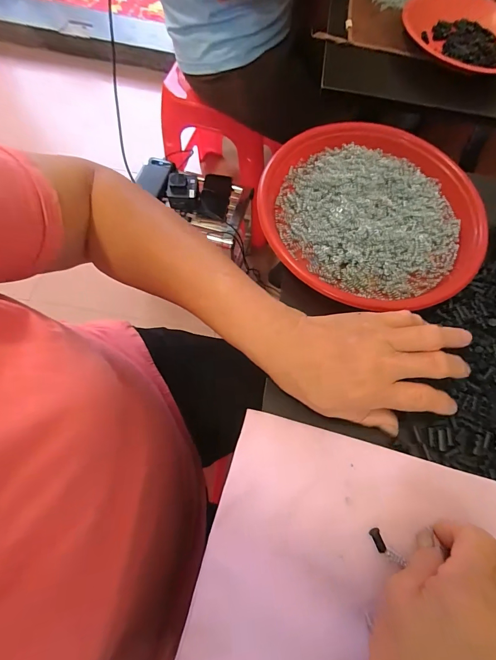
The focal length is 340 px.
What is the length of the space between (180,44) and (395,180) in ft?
2.171

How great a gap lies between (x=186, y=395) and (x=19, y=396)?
346 mm

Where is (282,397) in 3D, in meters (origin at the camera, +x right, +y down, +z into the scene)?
(0.035, 0.060, 0.302)

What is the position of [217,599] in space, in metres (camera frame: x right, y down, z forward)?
(-0.017, 0.183, 0.233)

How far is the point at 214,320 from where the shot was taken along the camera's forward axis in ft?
0.942

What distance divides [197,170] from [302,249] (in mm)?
798

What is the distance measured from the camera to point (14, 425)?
0.651ft

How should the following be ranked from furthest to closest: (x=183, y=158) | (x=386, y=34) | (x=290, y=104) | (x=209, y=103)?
1. (x=183, y=158)
2. (x=209, y=103)
3. (x=290, y=104)
4. (x=386, y=34)

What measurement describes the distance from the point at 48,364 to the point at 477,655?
0.969 ft

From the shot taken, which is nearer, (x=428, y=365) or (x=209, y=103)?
(x=428, y=365)

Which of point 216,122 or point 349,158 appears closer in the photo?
point 349,158

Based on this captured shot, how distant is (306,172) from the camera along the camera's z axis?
378 millimetres

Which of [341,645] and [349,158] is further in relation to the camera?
[349,158]

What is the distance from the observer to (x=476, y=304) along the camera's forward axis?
1.047 feet

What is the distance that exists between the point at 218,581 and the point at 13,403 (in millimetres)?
175

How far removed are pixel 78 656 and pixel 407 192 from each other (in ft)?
1.516

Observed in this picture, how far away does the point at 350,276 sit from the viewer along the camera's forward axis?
0.332m

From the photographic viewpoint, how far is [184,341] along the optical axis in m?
0.546

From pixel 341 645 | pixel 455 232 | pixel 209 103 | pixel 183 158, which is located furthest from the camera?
pixel 183 158

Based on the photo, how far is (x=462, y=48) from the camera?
47.4cm

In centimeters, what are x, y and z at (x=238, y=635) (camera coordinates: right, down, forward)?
(-0.3, 20.0, 22.3)

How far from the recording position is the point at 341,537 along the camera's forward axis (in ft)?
0.828

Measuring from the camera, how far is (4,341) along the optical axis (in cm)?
21.5
